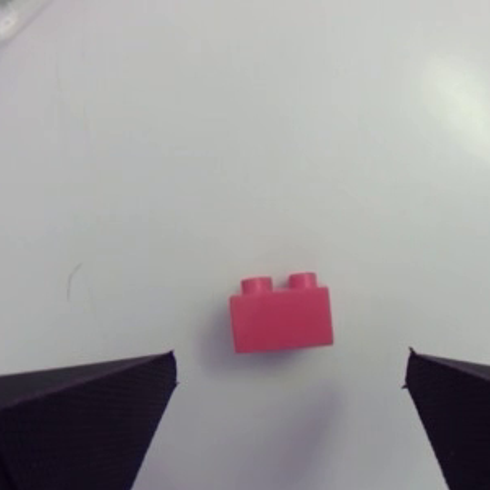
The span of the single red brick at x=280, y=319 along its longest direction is 0.031 metres.
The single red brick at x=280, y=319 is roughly 0.020 metres across.
